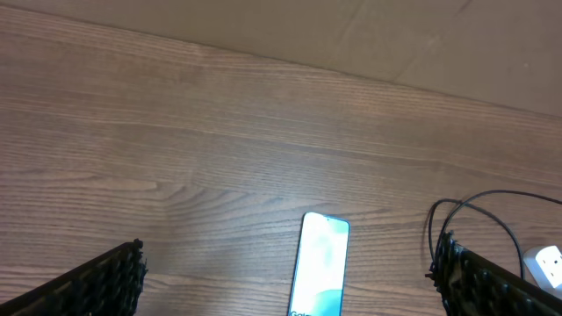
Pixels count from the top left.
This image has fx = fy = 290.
the phone seen at (x=317, y=295) axial distance ahead of gripper: 209mm.
sideways move to the phone seen at (x=317, y=295): Right 51mm.
